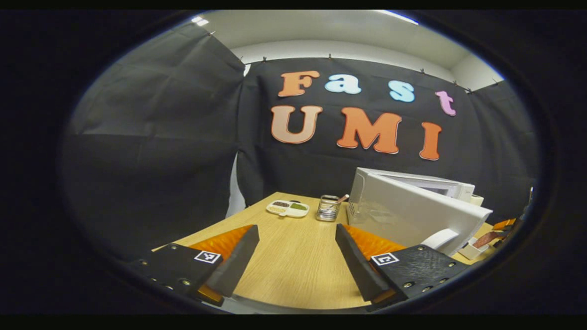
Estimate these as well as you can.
> What's the extra depth of the wooden table located at (290, 262) beyond point (269, 275)? Roughly is fine.
Approx. 6 centimeters
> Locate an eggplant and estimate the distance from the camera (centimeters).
This image doesn't seem to have an eggplant in it.
> How far from the camera would you say the divided white dish is? Roughly is fine.
Approx. 63 centimeters
